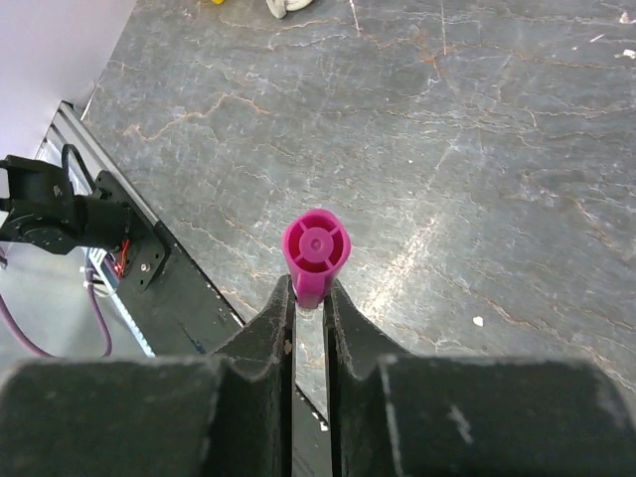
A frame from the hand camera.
Q: farther from camera: point [49, 83] or point [87, 350]?
A: point [49, 83]
Q: Tell me the distance from the viewpoint to point [126, 242]. Answer in centimeters. Digits only.
A: 48.5
Q: How much distance separates the camera from point [170, 347], in centimeters? Digits only.
A: 44.2
Q: Say how far point [421, 300] is from point [126, 242]. Answer in centimeters. Digits only.
A: 37.1
Q: At what distance from the camera does point [287, 175] appear, in centimeters? Digits only.
A: 38.7
Q: I want to know how far point [421, 300] is from the camera. Answer in centimeters. Digits only.
A: 30.4
Q: what is distance of point [329, 248] to the camera
Answer in centimeters. Digits only.
A: 7.8
